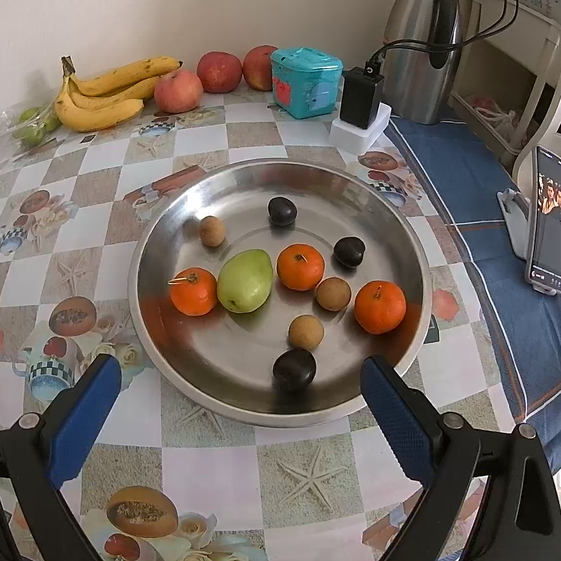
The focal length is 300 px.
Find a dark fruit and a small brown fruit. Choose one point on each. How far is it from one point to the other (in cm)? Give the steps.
Dark fruit: pixel (295, 366), depth ≈ 19.1 cm
Small brown fruit: pixel (334, 292), depth ≈ 21.7 cm
Difference in the image plane ≈ 5.8 cm
Depth difference = 21.7 − 19.1 = 2.6 cm
Distance = √(difference in the image plane² + depth difference²) = √(5.8² + 2.6²) = 6.4 cm
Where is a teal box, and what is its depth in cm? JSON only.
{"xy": [307, 74], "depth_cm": 31.3}
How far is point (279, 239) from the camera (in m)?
0.27
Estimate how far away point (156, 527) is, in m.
0.15
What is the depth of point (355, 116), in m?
0.30
